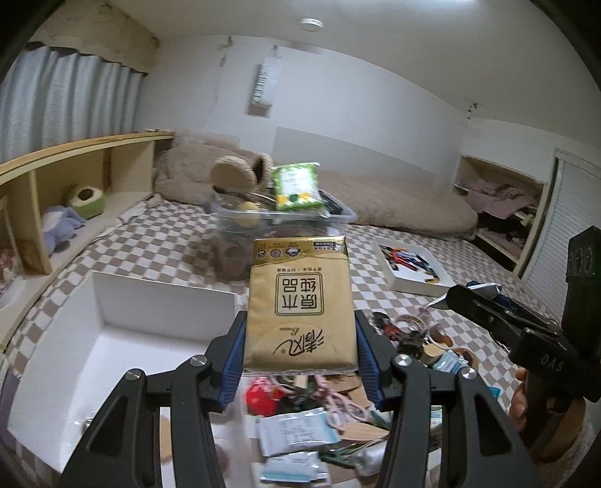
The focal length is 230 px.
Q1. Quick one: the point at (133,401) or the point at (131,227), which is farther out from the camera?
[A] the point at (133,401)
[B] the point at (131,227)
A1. B

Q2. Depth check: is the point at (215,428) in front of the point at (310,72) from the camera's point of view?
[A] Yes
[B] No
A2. A

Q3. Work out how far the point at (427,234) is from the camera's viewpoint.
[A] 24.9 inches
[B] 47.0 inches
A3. B

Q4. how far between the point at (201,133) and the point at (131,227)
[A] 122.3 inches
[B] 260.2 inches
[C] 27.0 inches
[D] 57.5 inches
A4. C

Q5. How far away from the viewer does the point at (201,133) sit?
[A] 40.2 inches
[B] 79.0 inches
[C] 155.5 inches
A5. A

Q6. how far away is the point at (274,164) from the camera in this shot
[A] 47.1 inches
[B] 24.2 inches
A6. A

